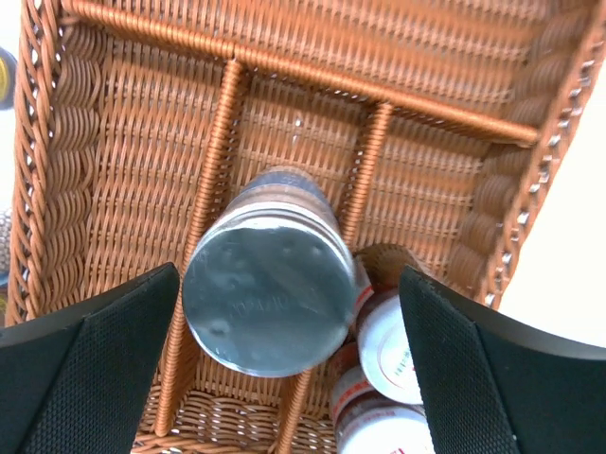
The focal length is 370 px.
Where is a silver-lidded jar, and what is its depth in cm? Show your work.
Position in the image: (270, 288)
Opposite edges: (185, 313), (344, 245)
Size in the image = √((344 - 185)² + (313 - 245)²) = 173 px
True size ≈ 5.6 cm
Depth = focal length · true size / size in the image = 370 · 5.6 / 173 = 12.0 cm
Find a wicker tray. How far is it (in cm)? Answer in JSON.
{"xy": [430, 113], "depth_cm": 20.0}
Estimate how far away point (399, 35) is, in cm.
23.4
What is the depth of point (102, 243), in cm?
26.8
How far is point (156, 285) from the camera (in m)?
0.129
